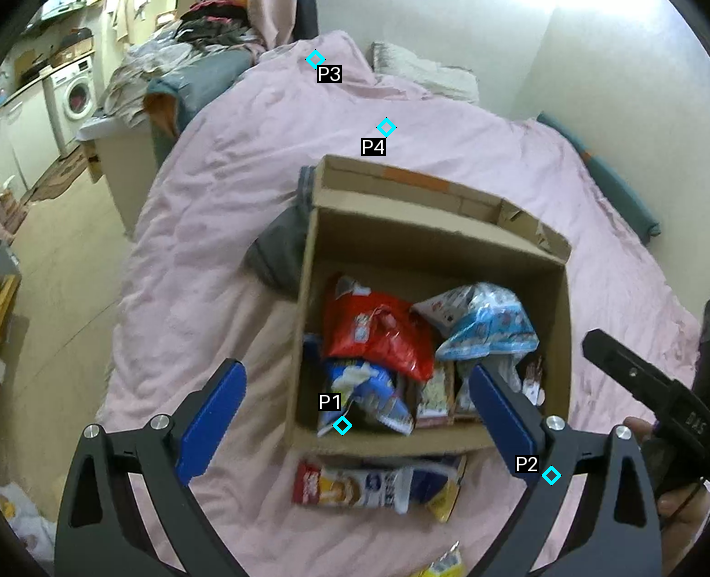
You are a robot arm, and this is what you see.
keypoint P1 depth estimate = 9.2 inches.
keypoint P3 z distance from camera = 24.6 inches.
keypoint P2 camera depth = 1.8 inches.
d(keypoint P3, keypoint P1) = 35.4 inches.
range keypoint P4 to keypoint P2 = 31.6 inches.
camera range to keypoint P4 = 26.8 inches.
